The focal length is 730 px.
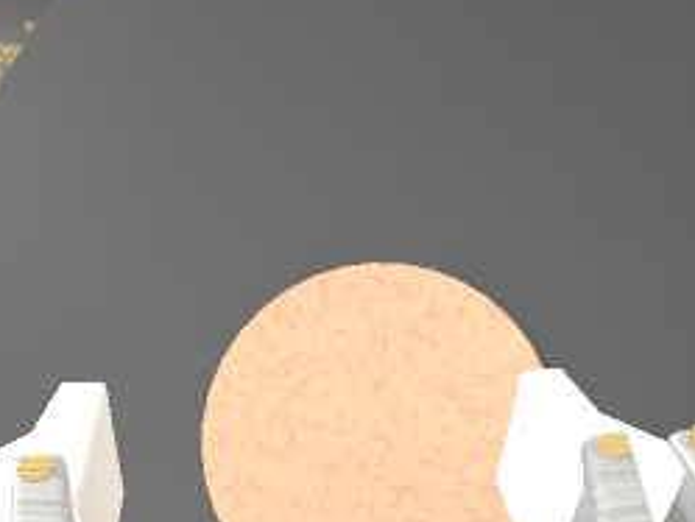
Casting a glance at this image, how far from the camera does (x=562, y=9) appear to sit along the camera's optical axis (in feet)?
0.753

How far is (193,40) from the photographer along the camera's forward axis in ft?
0.747

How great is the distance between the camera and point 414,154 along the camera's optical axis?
0.719 ft

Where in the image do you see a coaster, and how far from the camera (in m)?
[369,439], 0.198 m

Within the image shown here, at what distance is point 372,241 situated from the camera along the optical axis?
21.4 centimetres

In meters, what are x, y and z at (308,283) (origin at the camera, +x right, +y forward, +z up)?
(-0.011, 0.207, -0.006)

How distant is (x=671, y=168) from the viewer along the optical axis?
0.716ft

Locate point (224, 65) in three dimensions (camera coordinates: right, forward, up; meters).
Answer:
(-0.038, 0.226, 0.063)

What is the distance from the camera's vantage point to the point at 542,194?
0.710ft

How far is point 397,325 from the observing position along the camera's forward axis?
0.205 metres

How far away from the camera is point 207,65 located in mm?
226

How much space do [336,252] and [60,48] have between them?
0.117 metres
